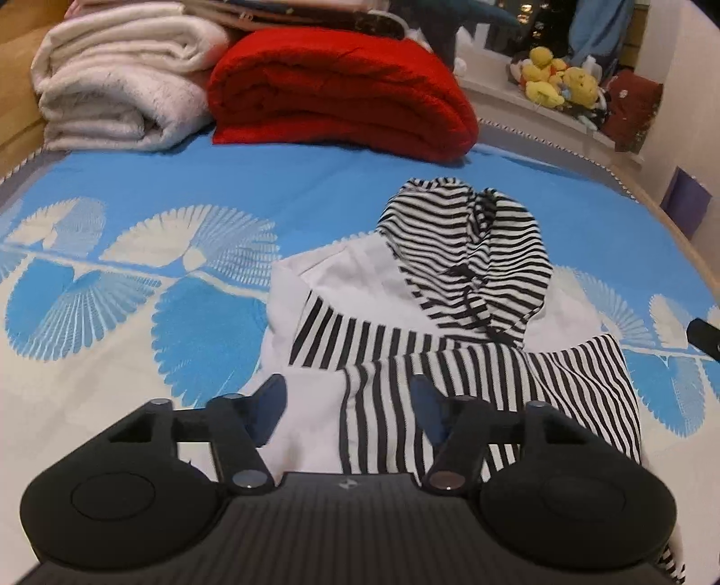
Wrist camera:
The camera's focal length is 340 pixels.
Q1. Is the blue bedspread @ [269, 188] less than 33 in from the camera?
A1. yes

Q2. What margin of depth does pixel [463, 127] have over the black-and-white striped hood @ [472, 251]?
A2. 6.2 in

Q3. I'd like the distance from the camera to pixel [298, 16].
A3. 20.0 in

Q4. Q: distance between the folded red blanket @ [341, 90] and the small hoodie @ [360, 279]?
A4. 15.9 in

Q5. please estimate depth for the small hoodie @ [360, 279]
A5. 14.7 in

